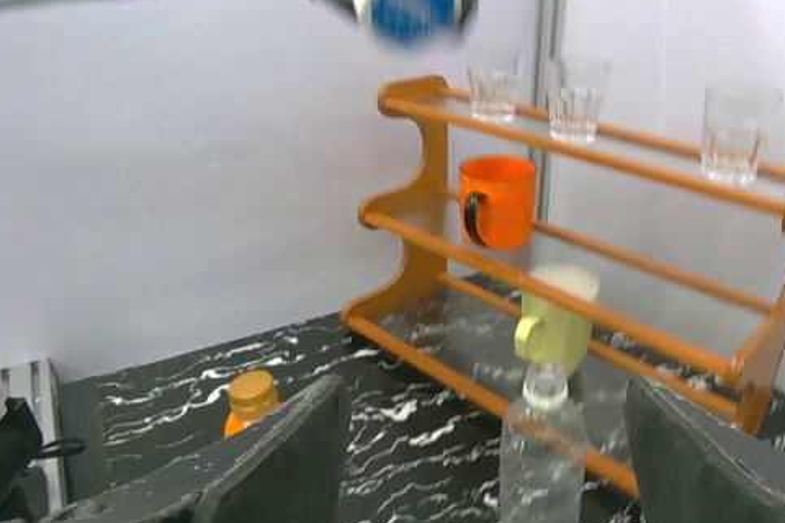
If you start at the bottle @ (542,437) and move toward the blue label in the picture, do you go down or up? -> up
Which horizontal direction does the blue label take toward the bottle in this image, right or left? -> right
Is the blue label farther from the camera than the bottle? Answer farther if so, closer if not. -> closer
